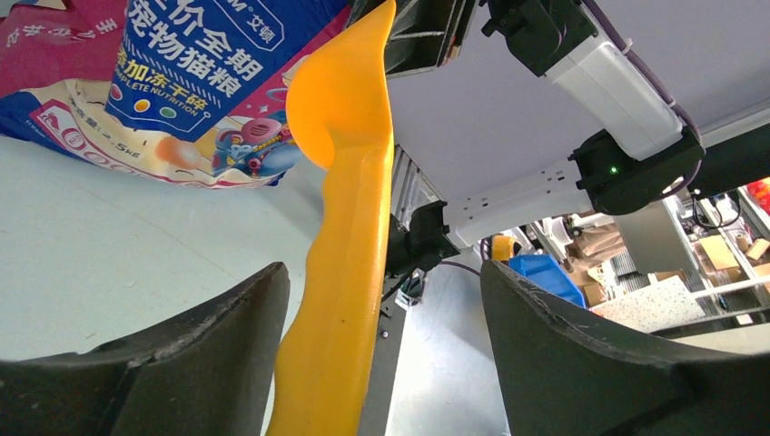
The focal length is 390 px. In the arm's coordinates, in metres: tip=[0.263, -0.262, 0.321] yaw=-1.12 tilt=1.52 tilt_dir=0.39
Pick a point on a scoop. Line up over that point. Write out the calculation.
Scoop: at (338, 104)
Spot straight below the gripper: (105, 388)
Gap right in the image ≈ -0.037 m (as if seen from straight overhead; perspective puts the point's pixel right of the landing spot)
Gap up in the image ≈ 0.050 m
Image right, in the arm's axes = (cos(yaw), sin(yaw)) = (cos(-1.12), sin(-1.12)) = (0.436, -0.900)
Image up, in the arm's axes = (-sin(yaw), cos(yaw)) = (0.900, 0.436)
Move = gap right × image right + gap up × image up = -0.037 × (0.436, -0.900) + 0.050 × (0.900, 0.436) = (0.029, 0.055) m
New position = tip + move = (0.263, -0.262) + (0.029, 0.055) = (0.292, -0.207) m
Length of the move = √(0.029² + 0.055²) = 0.062 m
Already lined up (within 0.02 m)? 0.062 ≥ 0.02, so no
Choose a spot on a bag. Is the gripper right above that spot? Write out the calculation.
Bag: at (145, 84)
Spot straight below the gripper: (105, 388)
Gap right in the image ≈ -0.087 m (as if seen from straight overhead; perspective puts the point's pixel right of the landing spot)
Gap up in the image ≈ 0.164 m
Image right, in the arm's axes = (cos(yaw), sin(yaw)) = (cos(-1.12), sin(-1.12)) = (0.436, -0.900)
Image up, in the arm's axes = (-sin(yaw), cos(yaw)) = (0.900, 0.436)
Move = gap right × image right + gap up × image up = -0.087 × (0.436, -0.900) + 0.164 × (0.900, 0.436) = (0.110, 0.150) m
New position = tip + move = (0.263, -0.262) + (0.110, 0.150) = (0.373, -0.112) m
Length of the move = √(0.110² + 0.150²) = 0.186 m
Lined up (within 0.02 m)? 0.186 ≥ 0.02, so no
